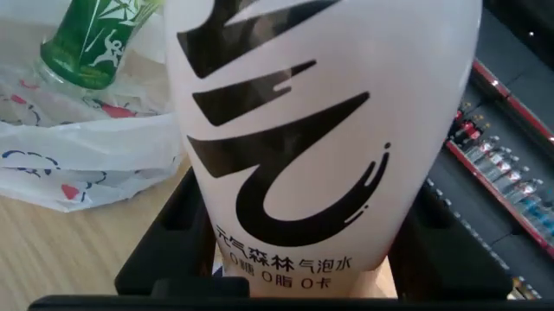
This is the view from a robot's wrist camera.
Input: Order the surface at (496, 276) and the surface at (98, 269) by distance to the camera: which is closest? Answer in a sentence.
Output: That would be the surface at (496, 276).
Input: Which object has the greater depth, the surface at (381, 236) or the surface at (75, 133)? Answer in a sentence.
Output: The farther one is the surface at (75, 133).
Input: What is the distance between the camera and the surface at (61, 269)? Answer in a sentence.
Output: The surface at (61, 269) sits about 18 cm away.
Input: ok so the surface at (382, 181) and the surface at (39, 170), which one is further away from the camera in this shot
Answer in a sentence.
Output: That would be the surface at (39, 170).
